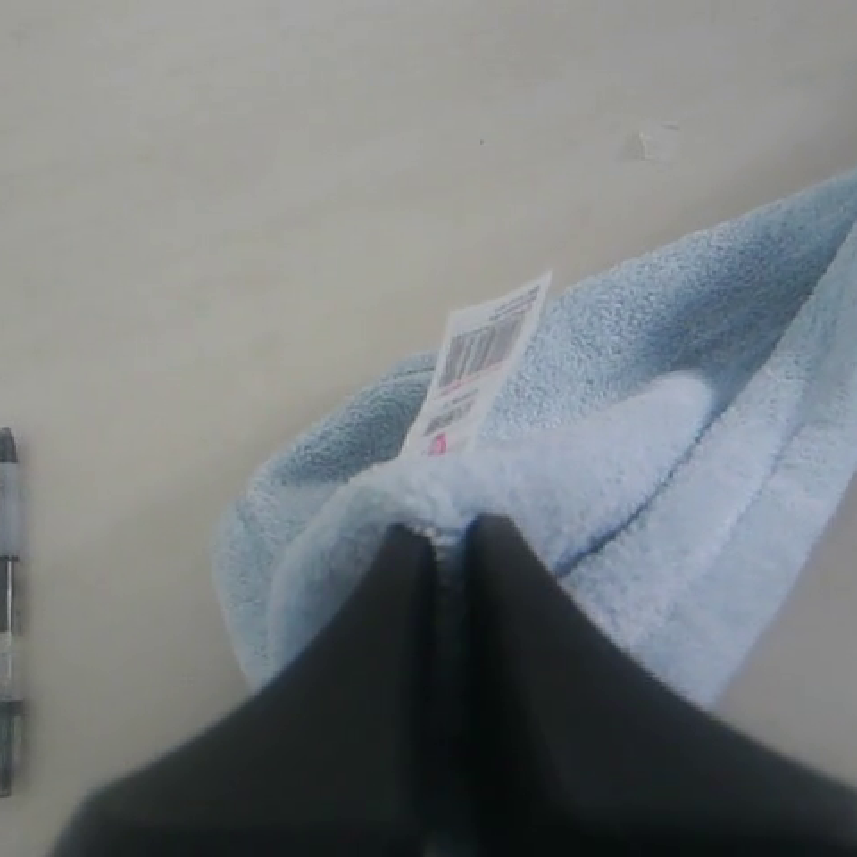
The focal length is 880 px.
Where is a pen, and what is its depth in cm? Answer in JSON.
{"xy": [0, 697], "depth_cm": 33.3}
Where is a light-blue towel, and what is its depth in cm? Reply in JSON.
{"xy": [827, 313], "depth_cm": 31.9}
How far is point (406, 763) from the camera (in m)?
0.06
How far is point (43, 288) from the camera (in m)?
0.41
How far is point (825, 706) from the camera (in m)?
0.31
